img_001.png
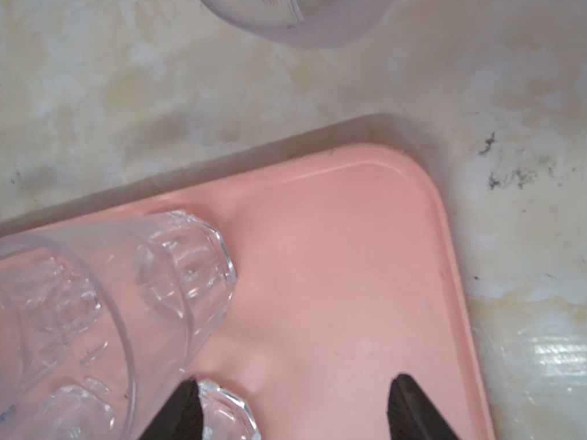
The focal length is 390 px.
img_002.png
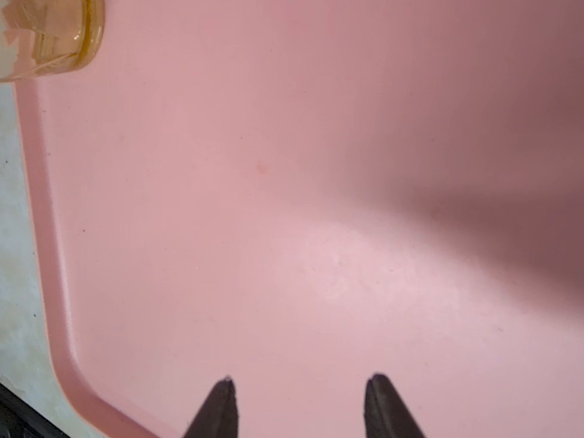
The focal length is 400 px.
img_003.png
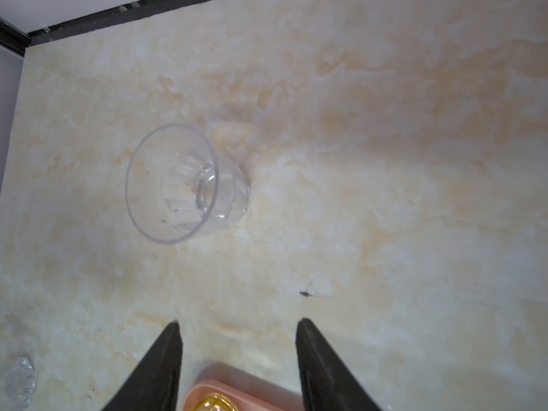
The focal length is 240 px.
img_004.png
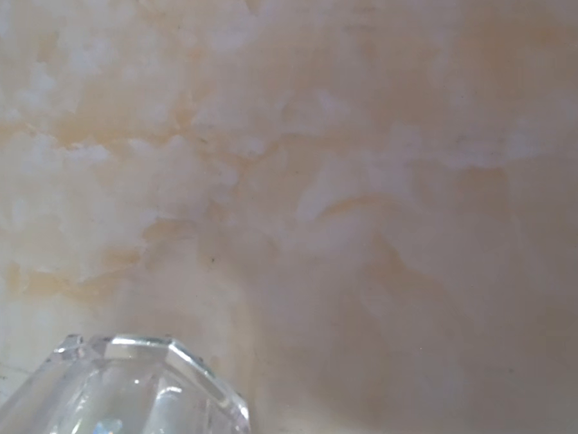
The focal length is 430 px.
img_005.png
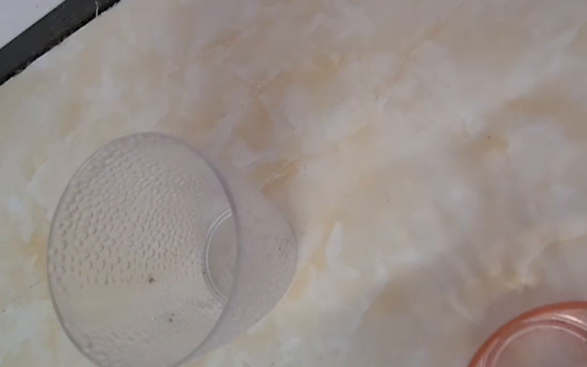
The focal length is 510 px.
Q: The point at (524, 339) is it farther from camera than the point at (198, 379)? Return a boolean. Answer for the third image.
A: false
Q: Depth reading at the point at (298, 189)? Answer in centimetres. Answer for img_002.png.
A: 15
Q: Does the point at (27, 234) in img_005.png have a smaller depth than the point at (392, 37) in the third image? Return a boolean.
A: false
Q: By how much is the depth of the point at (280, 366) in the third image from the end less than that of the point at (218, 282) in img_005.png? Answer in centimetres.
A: 4
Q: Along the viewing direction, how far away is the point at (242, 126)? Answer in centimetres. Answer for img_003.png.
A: 25
